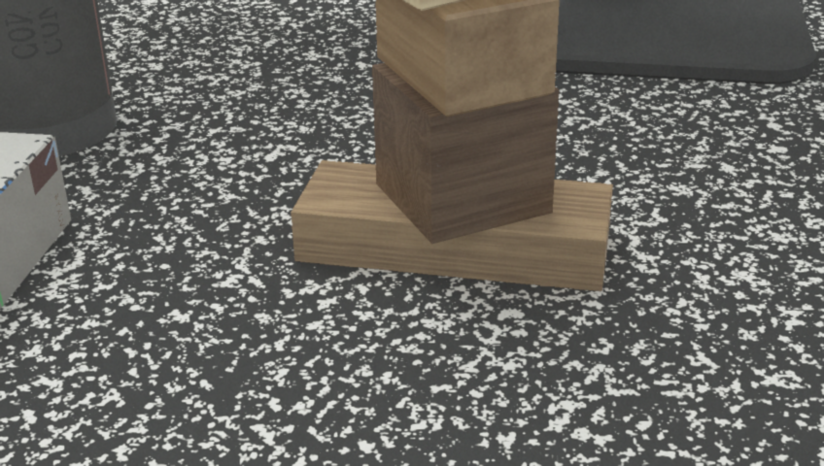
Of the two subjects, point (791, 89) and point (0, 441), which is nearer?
point (0, 441)

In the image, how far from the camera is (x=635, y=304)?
0.404 metres

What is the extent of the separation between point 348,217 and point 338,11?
27.3 cm

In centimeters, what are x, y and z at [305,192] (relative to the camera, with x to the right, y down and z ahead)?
(-4.0, -1.5, 43.1)

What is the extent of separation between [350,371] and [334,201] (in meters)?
0.077

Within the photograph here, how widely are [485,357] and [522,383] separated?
0.018 metres

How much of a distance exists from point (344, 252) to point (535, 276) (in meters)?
0.071

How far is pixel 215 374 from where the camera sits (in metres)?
0.374

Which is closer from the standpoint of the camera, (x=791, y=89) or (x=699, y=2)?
(x=791, y=89)

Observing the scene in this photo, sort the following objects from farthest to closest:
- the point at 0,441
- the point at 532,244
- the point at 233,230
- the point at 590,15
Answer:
the point at 590,15 > the point at 233,230 > the point at 532,244 > the point at 0,441

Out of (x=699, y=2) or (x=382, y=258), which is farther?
(x=699, y=2)

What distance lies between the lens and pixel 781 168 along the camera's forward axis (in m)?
0.488

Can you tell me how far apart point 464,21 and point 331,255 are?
11.1 cm

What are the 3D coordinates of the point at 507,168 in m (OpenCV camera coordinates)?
(0.033, -0.022, 0.397)

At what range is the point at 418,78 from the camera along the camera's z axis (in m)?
0.384

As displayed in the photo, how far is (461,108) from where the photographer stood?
372mm

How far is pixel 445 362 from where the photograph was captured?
37.7 centimetres

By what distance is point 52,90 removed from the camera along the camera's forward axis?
19.42 inches

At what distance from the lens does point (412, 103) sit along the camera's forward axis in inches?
15.14

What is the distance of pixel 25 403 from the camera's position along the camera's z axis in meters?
0.363

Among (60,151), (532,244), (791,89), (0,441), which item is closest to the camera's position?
(0,441)

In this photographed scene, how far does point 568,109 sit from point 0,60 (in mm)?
254

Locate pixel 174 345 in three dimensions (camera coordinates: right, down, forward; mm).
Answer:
(-80, 38, 388)
